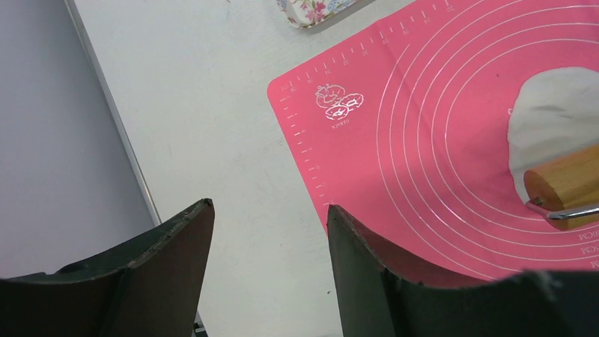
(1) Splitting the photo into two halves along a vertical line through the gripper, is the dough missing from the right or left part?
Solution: left
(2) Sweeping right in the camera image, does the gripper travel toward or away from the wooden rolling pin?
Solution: toward
